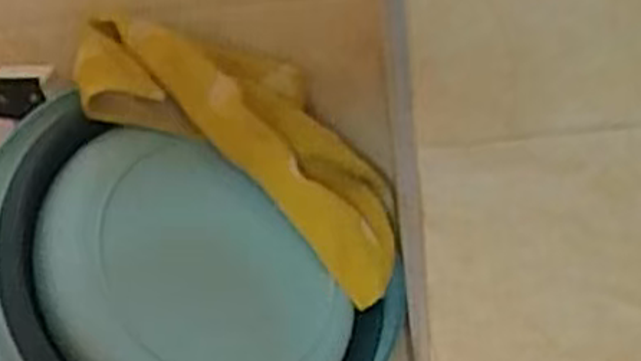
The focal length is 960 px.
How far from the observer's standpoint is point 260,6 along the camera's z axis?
88.6 centimetres

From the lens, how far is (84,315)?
0.760 m

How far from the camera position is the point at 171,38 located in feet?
2.624

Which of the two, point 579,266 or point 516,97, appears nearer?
point 516,97

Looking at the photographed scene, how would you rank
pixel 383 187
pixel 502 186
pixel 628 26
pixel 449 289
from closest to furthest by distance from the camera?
1. pixel 628 26
2. pixel 502 186
3. pixel 449 289
4. pixel 383 187

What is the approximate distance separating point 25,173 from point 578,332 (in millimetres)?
491

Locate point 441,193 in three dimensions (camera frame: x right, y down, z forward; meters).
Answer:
(0.091, 0.010, 0.713)

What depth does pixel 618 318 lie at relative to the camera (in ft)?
2.635

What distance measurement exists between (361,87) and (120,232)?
1.048 ft

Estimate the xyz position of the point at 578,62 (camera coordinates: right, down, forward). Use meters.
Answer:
(0.171, -0.078, 0.630)

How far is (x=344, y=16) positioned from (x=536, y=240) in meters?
0.290

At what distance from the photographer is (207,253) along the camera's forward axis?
780 millimetres

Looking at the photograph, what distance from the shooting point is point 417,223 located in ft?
2.446

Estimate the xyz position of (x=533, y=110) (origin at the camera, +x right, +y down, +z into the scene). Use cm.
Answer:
(14.7, -4.9, 65.6)

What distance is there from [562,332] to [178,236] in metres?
0.335

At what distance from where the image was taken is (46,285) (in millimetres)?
780

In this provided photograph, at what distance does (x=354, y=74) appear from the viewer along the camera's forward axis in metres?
0.972

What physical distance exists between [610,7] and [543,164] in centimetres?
13.2

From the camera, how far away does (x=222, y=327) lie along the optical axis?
0.761m

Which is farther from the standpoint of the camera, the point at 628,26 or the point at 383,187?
the point at 383,187

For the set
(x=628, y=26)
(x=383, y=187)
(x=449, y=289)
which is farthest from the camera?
(x=383, y=187)

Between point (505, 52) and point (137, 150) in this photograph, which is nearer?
point (505, 52)

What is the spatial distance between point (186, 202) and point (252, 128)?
8.3 centimetres
